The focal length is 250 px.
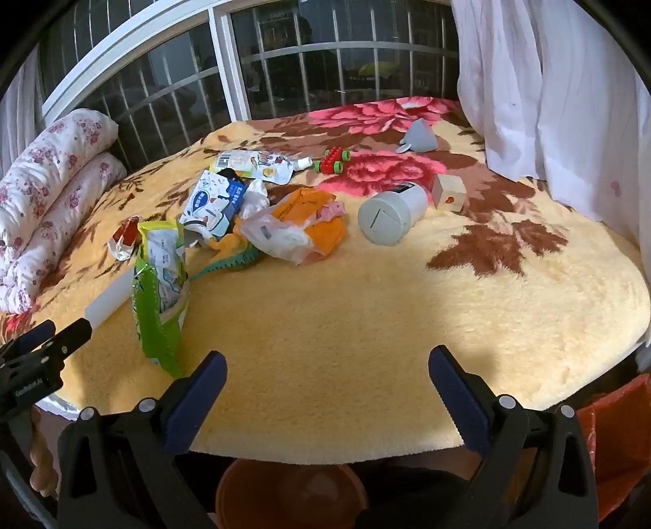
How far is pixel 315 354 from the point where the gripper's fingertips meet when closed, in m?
0.027

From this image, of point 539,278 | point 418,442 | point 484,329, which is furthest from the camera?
point 539,278

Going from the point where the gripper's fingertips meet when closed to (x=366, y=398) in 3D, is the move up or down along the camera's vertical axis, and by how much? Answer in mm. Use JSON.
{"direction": "down", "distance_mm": 30}

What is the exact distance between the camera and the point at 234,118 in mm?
529

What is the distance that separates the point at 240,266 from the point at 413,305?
0.529 ft

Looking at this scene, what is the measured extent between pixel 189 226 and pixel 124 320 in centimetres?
12.0

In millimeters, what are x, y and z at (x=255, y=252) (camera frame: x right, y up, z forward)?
(-70, 28, 234)

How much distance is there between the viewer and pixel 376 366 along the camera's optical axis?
0.143 metres

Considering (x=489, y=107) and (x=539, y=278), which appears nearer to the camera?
(x=539, y=278)

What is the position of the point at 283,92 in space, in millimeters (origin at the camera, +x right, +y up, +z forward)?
(-135, 579, 593)

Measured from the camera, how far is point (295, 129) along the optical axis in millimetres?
508

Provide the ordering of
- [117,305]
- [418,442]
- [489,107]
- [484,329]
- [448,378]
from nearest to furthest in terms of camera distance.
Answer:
1. [448,378]
2. [418,442]
3. [484,329]
4. [117,305]
5. [489,107]

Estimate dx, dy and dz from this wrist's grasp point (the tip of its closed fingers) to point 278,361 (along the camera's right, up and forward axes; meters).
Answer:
(-0.033, -0.014, 0.023)

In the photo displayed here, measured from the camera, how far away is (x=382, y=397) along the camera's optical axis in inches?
5.17

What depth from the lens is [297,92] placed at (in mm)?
599

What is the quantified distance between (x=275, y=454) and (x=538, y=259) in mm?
285

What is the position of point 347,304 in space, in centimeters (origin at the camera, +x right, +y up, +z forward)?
(1.4, -1.6, 17.8)

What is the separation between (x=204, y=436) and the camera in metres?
0.132

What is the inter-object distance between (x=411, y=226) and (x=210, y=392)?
218 millimetres

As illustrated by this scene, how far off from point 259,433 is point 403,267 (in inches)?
6.46

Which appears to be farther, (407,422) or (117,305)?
(117,305)

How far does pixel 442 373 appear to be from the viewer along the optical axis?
0.297 feet

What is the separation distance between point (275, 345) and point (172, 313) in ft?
0.252

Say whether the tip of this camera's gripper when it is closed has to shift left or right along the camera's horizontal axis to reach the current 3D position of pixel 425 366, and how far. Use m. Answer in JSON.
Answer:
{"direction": "right", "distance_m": 0.058}

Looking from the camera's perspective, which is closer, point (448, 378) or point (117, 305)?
point (448, 378)

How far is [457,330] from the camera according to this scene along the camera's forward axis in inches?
5.78

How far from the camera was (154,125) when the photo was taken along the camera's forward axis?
0.600 metres
